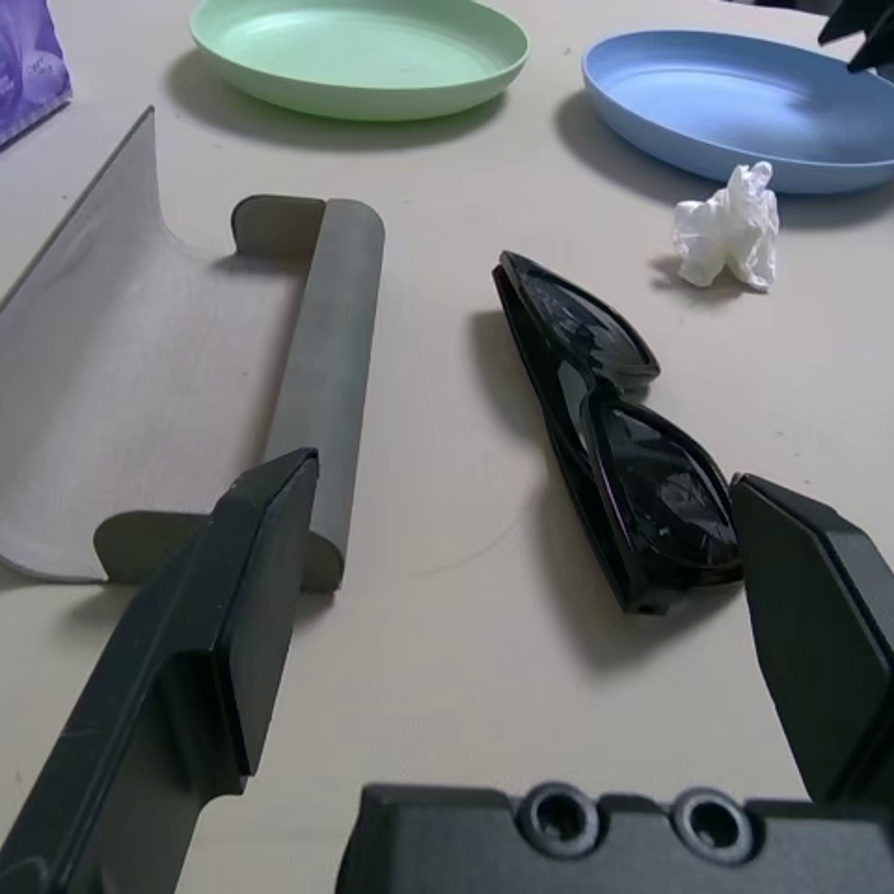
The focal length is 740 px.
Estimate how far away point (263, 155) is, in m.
0.352
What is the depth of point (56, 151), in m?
0.333
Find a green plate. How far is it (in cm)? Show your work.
Pixel: (362, 60)
Endpoints: (209, 60), (524, 60)
Span in pixels = 524 − 209 = 315 px
Real span ≈ 17.6 cm
Distance = focal length × real span / span in pixels = 740 × 17.6 / 315 = 41.3 cm
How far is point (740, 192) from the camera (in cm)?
29.3
